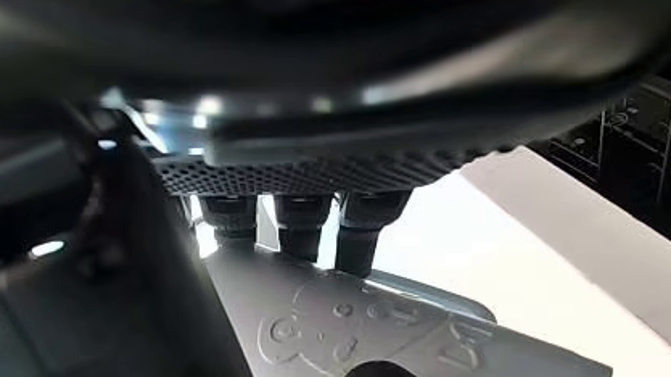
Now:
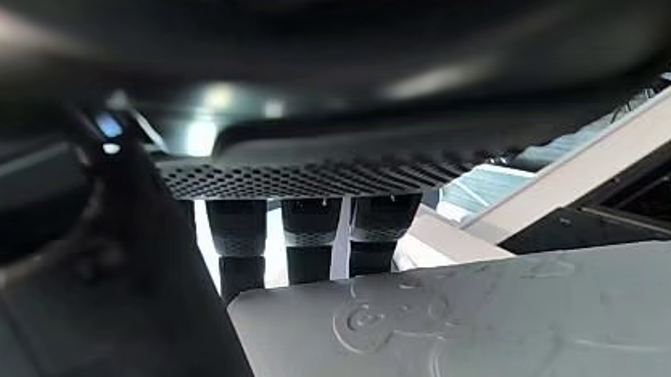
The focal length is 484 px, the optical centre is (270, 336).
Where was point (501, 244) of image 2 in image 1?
hidden
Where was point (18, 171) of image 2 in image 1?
on the gripper
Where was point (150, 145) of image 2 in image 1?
on the gripper
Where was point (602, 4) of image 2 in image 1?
on the gripper
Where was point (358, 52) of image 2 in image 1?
on the gripper
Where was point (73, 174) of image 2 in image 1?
on the gripper
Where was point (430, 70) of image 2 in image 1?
on the gripper
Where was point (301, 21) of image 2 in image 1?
on the gripper
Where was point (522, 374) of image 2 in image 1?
out of view
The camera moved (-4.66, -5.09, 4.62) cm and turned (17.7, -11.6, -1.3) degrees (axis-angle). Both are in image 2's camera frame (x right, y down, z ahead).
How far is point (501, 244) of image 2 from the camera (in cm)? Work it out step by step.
Same point in image 1: hidden, so can't triangulate
Estimated depth ≈ 55.8 cm
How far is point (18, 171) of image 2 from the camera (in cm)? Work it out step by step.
Same point in image 1: it moves with the camera, so can't triangulate
Estimated depth ≈ 4.8 cm
